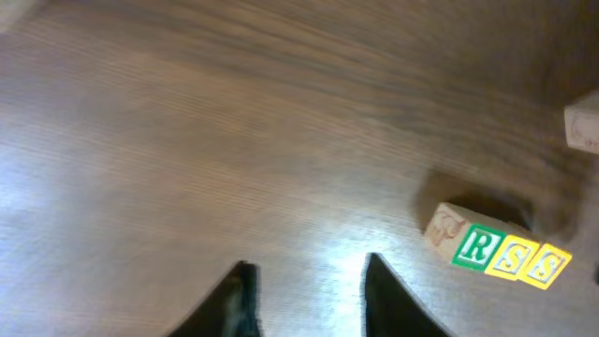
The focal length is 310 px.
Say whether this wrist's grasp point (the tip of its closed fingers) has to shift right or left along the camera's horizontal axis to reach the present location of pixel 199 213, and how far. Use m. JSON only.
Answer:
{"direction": "left", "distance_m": 0.059}

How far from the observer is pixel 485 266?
0.643 feet

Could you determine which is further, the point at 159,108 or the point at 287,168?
the point at 287,168

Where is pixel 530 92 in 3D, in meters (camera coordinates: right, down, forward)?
(0.154, -0.051, 0.200)

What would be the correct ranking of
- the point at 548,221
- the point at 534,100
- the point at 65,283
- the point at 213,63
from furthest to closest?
the point at 548,221 > the point at 534,100 > the point at 65,283 > the point at 213,63

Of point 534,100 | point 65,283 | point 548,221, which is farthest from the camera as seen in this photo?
point 548,221

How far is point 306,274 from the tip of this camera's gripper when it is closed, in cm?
12.2

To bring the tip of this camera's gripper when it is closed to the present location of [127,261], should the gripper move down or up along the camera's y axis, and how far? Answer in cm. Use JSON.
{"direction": "down", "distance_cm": 2.3}

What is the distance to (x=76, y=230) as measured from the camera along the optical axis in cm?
17.3

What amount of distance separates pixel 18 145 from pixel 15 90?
1.10 inches

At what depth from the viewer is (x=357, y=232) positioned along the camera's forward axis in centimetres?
20.8

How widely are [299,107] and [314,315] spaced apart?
15.1cm

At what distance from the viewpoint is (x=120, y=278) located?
187mm

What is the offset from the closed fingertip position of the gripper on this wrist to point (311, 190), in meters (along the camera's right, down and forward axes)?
(0.008, -0.021, 0.097)

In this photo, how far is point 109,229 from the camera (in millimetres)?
176

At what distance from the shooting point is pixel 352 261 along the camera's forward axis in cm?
21.4

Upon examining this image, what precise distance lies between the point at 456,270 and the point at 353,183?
11.9 cm

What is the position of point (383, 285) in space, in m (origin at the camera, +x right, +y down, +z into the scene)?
(0.021, 0.029, 0.075)

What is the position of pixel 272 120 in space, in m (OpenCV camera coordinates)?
(-0.015, -0.028, 0.175)

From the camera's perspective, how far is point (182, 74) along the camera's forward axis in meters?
0.159

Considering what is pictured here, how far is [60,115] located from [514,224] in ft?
1.001

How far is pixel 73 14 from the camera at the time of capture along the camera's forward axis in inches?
5.61

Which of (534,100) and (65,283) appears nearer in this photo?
(65,283)

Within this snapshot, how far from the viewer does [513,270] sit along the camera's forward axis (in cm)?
20.2

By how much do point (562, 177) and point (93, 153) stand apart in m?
0.316

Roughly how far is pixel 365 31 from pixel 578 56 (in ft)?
0.491

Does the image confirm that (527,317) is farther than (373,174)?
Yes
